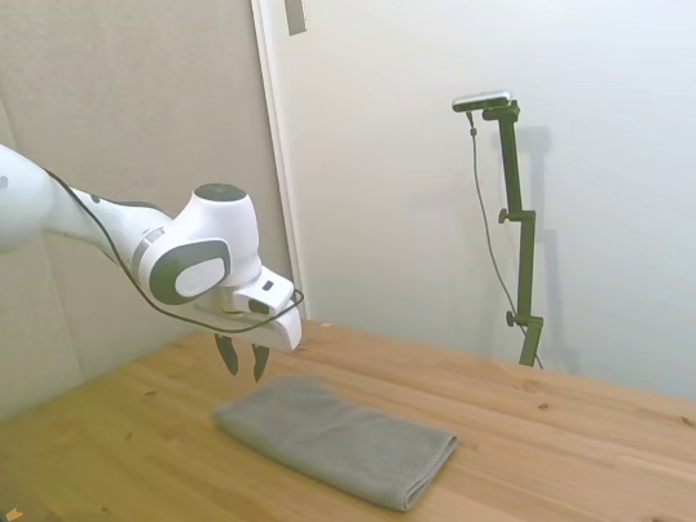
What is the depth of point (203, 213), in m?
0.645
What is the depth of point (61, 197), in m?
0.590
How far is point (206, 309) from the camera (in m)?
0.793
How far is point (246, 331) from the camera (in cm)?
78.1
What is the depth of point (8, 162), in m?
0.459
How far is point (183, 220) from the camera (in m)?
0.644
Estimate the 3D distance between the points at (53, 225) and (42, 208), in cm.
12.8
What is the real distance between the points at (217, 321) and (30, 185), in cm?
38.0
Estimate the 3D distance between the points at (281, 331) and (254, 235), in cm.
15.3
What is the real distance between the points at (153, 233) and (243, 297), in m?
0.155
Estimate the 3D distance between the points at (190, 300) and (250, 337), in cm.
16.4
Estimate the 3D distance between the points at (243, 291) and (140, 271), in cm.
14.8
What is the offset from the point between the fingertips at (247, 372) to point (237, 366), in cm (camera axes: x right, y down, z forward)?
-1.7, -1.2, -0.4
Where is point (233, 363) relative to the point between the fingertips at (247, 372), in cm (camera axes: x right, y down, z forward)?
-2.1, -1.9, -1.6
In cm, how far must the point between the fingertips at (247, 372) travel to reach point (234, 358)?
3.8
